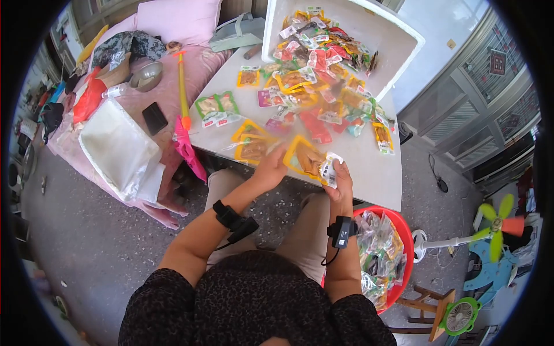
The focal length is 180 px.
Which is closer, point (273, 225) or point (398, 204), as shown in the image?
point (398, 204)

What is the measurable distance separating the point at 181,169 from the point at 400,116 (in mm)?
1391

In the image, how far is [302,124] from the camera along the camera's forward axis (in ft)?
1.789

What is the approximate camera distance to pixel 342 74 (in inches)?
24.87

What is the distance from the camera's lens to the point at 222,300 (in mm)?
189

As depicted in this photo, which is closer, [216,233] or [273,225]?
[216,233]

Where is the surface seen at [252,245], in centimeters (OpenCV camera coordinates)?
(-7.8, 22.5, 51.0)

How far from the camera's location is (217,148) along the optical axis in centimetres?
47.8

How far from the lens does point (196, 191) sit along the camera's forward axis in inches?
34.56

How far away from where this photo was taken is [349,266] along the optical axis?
33.0cm

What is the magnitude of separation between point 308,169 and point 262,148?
15.6cm

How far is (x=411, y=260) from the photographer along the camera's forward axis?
2.452ft

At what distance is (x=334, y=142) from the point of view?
53.8 centimetres

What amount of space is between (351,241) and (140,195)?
62.2 cm

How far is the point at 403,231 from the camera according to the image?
0.801m

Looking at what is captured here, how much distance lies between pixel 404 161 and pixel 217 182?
54.59 inches

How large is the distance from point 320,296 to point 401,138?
1.259 m

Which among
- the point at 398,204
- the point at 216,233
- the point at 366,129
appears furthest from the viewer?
the point at 366,129

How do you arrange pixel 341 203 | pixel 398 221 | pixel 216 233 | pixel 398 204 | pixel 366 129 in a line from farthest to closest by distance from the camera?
pixel 398 221 → pixel 366 129 → pixel 398 204 → pixel 341 203 → pixel 216 233

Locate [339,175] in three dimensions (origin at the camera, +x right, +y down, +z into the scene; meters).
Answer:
(0.145, 0.005, 0.393)

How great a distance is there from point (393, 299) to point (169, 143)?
1.356 meters

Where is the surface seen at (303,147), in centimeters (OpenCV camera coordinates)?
(6.1, -5.9, 40.3)

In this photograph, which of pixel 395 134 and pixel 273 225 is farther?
pixel 273 225
